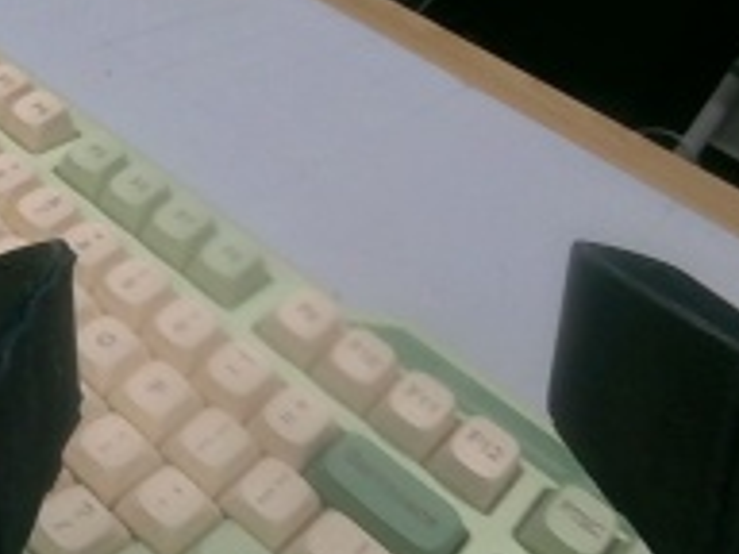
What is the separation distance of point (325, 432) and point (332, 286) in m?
0.102

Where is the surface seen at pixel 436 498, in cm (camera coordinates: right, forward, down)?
(1.5, 19.6, 5.1)

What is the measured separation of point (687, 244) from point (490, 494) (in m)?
0.234

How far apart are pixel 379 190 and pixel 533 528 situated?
0.182 metres

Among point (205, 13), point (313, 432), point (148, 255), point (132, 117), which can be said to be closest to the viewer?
point (313, 432)

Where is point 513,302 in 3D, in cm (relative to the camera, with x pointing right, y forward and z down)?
(5.3, 32.5, 0.9)

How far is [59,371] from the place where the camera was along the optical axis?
89mm

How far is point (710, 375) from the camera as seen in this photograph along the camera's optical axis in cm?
8.3

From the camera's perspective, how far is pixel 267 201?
1.061 feet

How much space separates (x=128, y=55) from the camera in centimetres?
37.5

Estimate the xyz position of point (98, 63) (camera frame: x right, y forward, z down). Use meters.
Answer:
(-0.121, 0.361, -0.096)

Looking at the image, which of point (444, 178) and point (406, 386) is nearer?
point (406, 386)

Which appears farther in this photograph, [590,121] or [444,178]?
[590,121]

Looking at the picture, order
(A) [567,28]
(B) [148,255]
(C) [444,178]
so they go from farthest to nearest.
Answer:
1. (A) [567,28]
2. (C) [444,178]
3. (B) [148,255]

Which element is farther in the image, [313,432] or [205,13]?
[205,13]

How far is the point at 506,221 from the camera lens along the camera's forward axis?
1.197ft

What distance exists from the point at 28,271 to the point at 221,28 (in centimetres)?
36.1

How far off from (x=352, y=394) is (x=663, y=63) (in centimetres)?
160.6

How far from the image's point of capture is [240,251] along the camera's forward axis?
23.4 cm

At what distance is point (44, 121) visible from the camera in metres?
0.253

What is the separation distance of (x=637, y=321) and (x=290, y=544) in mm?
114

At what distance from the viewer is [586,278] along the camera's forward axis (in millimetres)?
101

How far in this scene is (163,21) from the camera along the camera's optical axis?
16.18 inches
